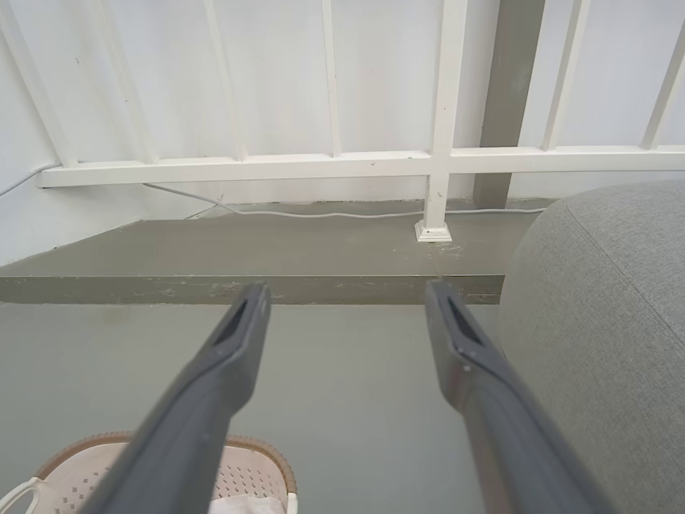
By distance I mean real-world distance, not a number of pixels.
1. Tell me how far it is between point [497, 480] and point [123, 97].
About 34.9in.
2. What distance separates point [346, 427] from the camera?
Its depth is about 22.6in.
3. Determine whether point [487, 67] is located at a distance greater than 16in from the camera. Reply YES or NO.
YES.
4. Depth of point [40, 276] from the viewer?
The camera is 32.3in from point [40, 276].
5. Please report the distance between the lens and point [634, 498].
Estimated at 10.9in.
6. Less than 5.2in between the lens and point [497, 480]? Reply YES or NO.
YES.
